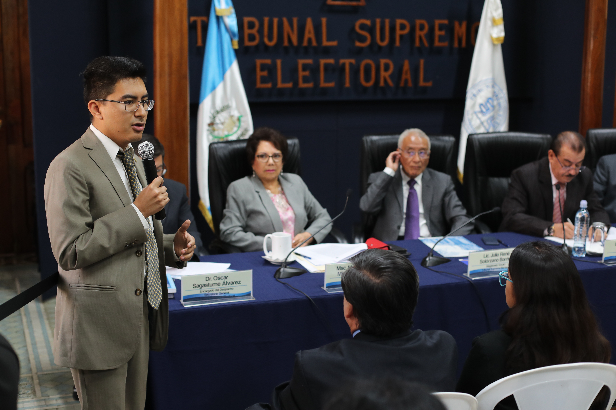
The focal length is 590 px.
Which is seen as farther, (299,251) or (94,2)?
(94,2)

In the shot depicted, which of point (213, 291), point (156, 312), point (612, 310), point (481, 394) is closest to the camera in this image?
point (481, 394)

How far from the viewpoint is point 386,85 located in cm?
467

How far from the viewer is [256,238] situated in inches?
118

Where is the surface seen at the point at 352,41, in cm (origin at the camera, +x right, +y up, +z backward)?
(34, 126, -454)

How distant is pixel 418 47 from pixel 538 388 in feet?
12.4

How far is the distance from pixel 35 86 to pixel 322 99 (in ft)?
6.59

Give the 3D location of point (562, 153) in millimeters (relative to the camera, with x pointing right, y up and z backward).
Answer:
(1322, 268, -3059)

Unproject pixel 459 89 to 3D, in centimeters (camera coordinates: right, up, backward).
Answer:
(125, 96, -487)

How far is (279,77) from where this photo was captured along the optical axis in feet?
14.4

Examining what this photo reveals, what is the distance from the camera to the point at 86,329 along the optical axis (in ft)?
5.00

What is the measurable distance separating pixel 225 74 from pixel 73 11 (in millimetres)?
1045

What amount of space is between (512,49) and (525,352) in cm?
408

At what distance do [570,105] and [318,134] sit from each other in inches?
80.9

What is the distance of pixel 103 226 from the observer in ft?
4.85

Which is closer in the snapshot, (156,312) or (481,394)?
(481,394)

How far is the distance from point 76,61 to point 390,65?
2.30m

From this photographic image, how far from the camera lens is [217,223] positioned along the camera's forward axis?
3.16 meters

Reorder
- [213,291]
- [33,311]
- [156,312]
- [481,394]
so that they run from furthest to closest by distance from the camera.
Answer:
[33,311] > [213,291] > [156,312] > [481,394]

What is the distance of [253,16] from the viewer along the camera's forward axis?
4320 millimetres

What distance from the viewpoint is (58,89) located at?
3758 millimetres

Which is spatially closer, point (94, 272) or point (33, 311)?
point (94, 272)

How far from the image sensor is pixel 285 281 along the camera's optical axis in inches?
87.4
